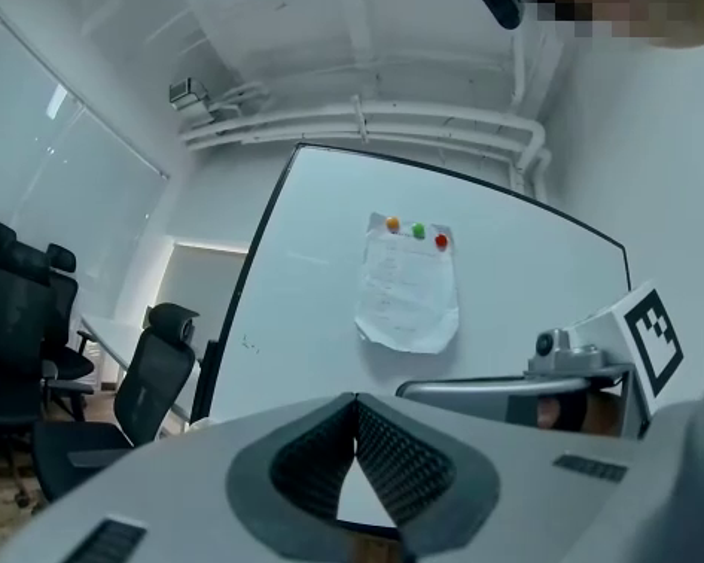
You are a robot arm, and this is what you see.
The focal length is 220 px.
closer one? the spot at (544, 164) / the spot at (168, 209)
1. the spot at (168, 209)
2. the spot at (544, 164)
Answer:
2
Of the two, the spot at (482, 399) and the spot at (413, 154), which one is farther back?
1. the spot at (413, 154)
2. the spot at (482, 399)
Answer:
1
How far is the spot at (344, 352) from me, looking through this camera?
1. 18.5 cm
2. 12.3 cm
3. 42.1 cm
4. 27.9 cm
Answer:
3
